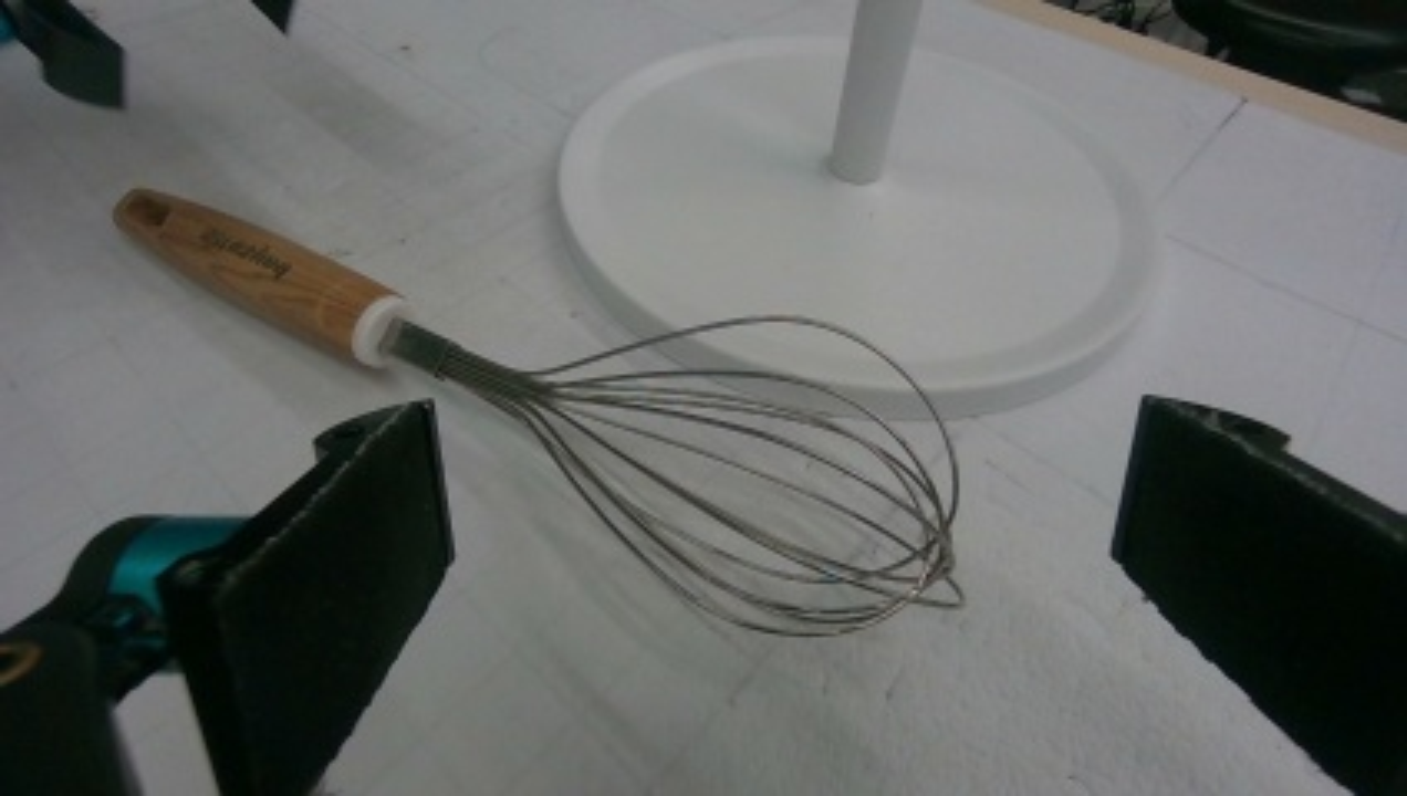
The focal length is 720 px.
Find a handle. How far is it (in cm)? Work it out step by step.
Pixel: (270, 273)
Endpoints: (240, 304), (273, 235)
Size in pixels = √((273 - 240)² + (304 - 235)²) = 76 px
Real size ≈ 2.1 cm
Depth = focal length · real size / size in pixels = 720 · 2.1 / 76 = 19.9 cm
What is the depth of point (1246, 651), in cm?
7.7
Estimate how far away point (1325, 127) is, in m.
0.31
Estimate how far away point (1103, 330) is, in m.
0.21
